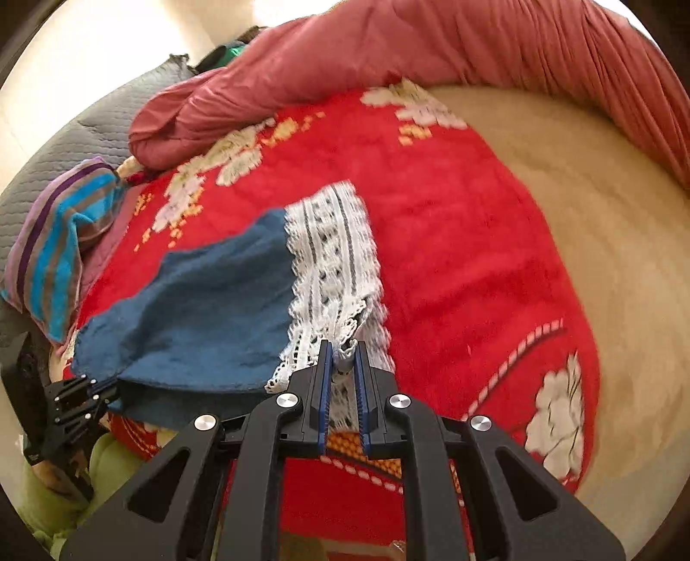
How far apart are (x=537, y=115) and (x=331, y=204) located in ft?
1.267

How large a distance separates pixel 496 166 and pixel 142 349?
45.2 cm

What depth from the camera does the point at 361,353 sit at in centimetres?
11.0

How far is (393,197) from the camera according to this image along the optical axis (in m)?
0.242

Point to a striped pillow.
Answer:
(56, 259)

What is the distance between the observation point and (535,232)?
0.172 meters

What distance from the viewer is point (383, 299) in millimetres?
185

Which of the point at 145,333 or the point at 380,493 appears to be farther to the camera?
the point at 145,333

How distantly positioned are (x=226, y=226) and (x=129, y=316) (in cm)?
19.6

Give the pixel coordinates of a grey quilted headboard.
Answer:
(86, 134)

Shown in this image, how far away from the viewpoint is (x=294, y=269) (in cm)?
21.4

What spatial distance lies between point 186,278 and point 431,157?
11.70 inches

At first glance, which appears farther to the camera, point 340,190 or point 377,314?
point 340,190

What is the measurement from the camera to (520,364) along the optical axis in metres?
0.126

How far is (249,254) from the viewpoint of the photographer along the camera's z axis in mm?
228

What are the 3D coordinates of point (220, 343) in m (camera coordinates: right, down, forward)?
(-0.103, 0.050, 0.203)

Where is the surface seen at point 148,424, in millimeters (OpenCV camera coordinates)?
(-201, 145, 191)

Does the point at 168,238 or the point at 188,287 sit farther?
the point at 168,238

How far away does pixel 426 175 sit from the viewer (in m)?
0.244
